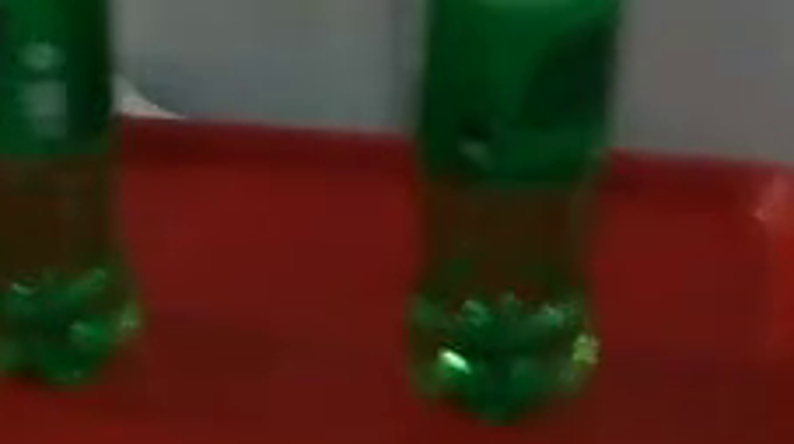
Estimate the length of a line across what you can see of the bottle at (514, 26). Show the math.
True size ≈ 5.5 cm
Edge pixels: (430, 22), (618, 33)
Size in the image = √((618 - 430)² + (33 - 22)²) = 188 px
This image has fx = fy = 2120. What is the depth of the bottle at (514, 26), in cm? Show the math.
Distance from the camera = focal length × true size / size in the image = 2120 × 5.5 / 188 = 62.0 cm
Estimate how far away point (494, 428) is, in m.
0.697
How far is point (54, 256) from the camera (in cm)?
68.5
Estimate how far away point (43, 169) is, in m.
0.658
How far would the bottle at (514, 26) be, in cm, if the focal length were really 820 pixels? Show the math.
Distance from the camera = focal length × true size / size in the image = 820 × 5.5 / 188 = 24.0 cm
